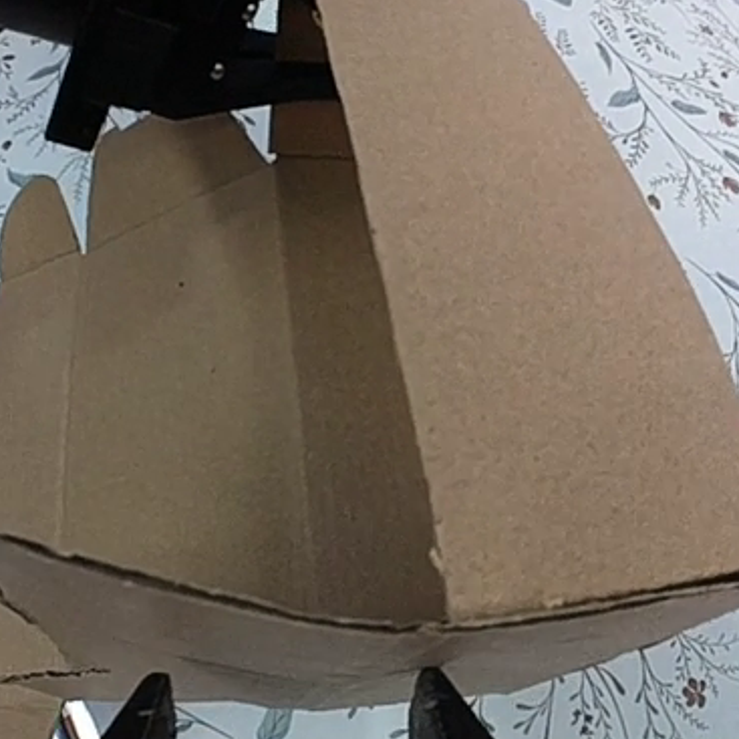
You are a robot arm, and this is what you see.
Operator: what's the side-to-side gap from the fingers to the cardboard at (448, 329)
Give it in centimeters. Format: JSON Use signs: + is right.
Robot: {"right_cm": 1.8}
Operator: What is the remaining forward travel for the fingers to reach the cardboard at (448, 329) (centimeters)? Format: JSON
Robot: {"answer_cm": 1.1}
